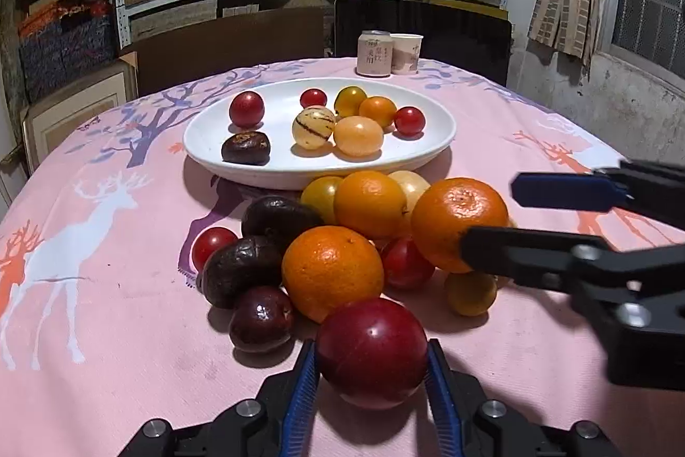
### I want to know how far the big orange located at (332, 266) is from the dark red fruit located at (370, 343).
around 4.4 centimetres

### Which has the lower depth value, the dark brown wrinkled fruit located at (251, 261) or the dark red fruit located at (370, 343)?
the dark red fruit

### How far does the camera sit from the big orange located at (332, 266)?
around 13.0 centimetres

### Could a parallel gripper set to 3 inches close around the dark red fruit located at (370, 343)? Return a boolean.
true

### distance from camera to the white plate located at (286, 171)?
around 18.4 centimetres

